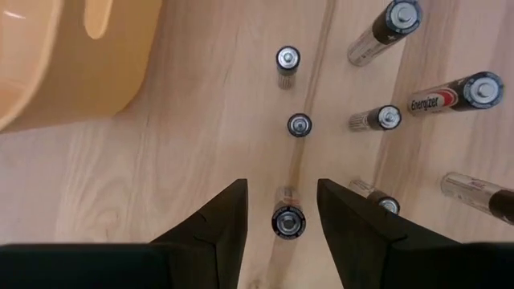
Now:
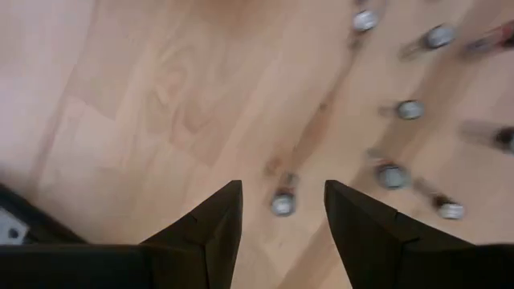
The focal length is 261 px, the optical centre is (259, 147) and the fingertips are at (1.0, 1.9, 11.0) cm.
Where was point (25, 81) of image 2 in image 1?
out of view
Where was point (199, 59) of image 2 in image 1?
[130, 192]
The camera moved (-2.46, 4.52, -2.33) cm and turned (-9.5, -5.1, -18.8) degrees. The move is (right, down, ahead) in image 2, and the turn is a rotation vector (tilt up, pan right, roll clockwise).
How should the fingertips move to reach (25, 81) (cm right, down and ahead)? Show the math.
Match in image 1: out of view, so can't triangulate
Estimated depth ≈ 22.3 cm
Right of the camera ≈ -20.3 cm
Down from the camera ≈ -5.7 cm
Offset = (right, down, depth) - fingertips = (-20.3, -5.7, 22.3) - (1.0, 1.9, 11.0) = (-21.3, -7.6, 11.3) cm
Would the fingertips close on that exact spot? no
